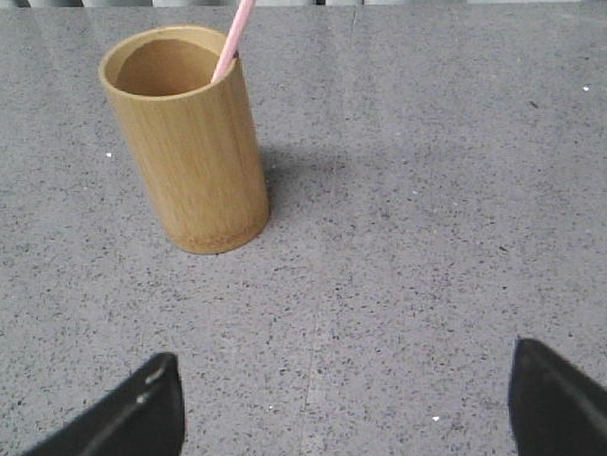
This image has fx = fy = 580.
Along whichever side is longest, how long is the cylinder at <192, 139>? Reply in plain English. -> About 149 millimeters, I think.
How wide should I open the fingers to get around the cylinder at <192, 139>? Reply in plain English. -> Roughly 73 millimeters.
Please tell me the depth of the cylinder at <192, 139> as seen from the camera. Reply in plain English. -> It's 330 millimeters away.
